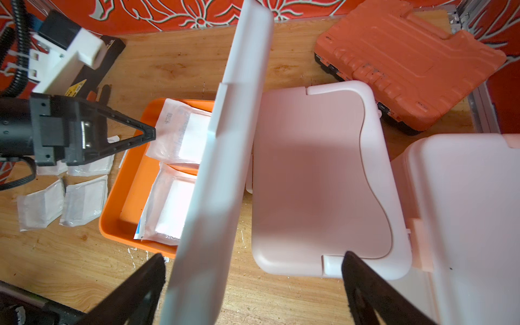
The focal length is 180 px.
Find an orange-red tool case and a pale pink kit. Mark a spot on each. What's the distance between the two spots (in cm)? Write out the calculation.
Orange-red tool case: at (407, 64), depth ≈ 33.2 cm
Pale pink kit: at (309, 182), depth ≈ 20.1 cm
Difference across the image ≈ 28.7 cm
Depth difference = 33.2 - 20.1 = 13.1 cm
Distance = √(difference across the image² + depth difference²) = √(28.7² + 13.1²) = 31.5 cm
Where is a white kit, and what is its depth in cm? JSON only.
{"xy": [464, 211], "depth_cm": 16.6}
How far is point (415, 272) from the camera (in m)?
0.186
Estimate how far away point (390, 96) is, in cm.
32.0
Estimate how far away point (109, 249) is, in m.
0.384
